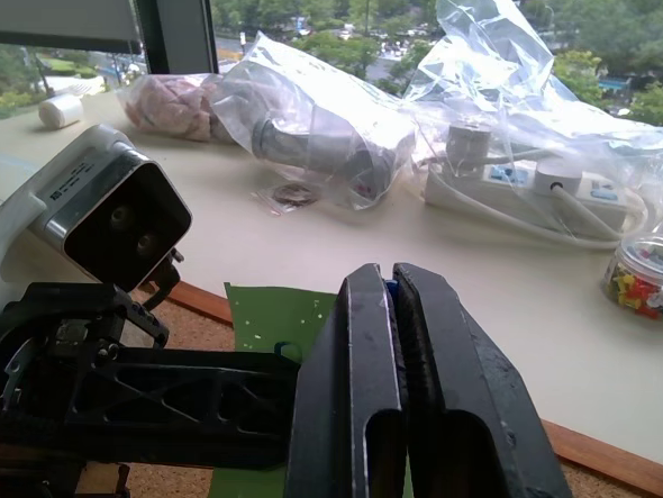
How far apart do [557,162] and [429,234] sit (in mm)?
108

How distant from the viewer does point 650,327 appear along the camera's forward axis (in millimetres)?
279

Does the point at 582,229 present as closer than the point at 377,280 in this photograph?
No

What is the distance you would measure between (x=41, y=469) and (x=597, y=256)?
364 mm

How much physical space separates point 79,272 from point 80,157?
3.3cm

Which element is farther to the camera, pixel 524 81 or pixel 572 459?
pixel 524 81

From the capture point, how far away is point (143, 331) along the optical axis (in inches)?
4.77

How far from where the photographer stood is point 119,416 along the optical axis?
0.300 feet

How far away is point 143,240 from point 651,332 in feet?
0.980

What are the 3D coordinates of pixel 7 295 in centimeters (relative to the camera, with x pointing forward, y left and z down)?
(11.3, 8.5, 1.2)

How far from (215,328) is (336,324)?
0.226 m

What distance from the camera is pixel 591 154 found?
1.036 ft

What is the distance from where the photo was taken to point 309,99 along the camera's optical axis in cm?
42.3

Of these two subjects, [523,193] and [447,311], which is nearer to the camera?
[447,311]

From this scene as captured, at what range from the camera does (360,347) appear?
0.067 m

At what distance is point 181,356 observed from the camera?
98 mm

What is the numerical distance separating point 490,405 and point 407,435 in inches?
0.48

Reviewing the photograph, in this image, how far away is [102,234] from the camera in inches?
4.88

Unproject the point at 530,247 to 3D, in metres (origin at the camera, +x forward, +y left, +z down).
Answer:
(0.349, -0.158, -0.001)

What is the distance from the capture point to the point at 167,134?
534mm

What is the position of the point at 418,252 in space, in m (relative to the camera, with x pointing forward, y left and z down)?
(0.348, -0.069, 0.003)

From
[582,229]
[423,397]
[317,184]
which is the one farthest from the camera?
[317,184]

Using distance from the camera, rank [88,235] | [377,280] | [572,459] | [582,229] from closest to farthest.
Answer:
[377,280]
[88,235]
[572,459]
[582,229]
